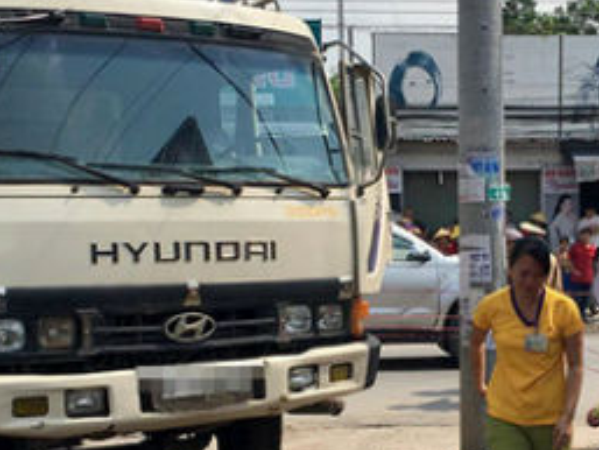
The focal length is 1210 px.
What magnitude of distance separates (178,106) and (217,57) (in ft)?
1.26

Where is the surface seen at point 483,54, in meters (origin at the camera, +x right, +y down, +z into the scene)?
(1.16, -1.07, 7.63)

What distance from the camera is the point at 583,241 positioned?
1797 centimetres

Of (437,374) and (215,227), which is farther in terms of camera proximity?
(437,374)

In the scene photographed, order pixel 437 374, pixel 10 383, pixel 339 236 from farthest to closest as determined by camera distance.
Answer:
pixel 437 374 > pixel 339 236 > pixel 10 383

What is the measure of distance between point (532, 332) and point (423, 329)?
858 cm

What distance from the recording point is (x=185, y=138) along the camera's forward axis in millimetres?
5801

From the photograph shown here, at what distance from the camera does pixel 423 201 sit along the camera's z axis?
83.5 feet

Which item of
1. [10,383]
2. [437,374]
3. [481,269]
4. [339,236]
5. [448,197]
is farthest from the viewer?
[448,197]

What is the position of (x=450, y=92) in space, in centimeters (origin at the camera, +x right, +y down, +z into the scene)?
(332, -290, 2652)

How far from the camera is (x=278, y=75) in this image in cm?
621

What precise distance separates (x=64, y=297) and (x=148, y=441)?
50.9 inches

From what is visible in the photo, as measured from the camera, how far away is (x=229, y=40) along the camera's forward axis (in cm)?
613

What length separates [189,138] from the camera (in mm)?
5817

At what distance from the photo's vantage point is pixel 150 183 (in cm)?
554

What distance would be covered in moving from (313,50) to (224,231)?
1.36 metres

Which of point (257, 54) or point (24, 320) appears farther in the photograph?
point (257, 54)

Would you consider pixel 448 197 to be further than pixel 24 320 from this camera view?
Yes

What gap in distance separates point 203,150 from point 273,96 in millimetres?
541

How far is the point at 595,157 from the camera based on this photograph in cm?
2481

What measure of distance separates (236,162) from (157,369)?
3.69 ft

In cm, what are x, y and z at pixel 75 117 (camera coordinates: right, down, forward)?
(-102, -49, 559)

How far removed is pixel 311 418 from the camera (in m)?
10.3
